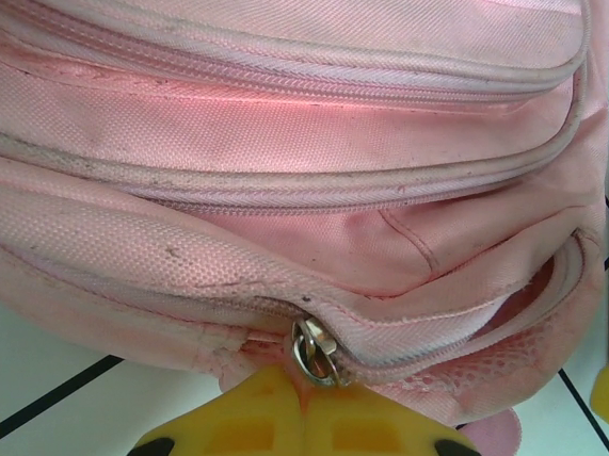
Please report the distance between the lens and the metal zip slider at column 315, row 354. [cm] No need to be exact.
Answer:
I'd say 8 cm.
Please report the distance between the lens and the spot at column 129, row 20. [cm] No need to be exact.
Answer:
I'd say 8 cm.
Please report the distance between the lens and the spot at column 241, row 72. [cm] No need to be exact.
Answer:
I'd say 9 cm.
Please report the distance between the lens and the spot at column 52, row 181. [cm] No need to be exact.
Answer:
I'd say 7 cm.
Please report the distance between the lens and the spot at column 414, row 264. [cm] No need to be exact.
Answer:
I'd say 10 cm.
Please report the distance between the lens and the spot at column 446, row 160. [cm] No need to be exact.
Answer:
I'd say 11 cm.
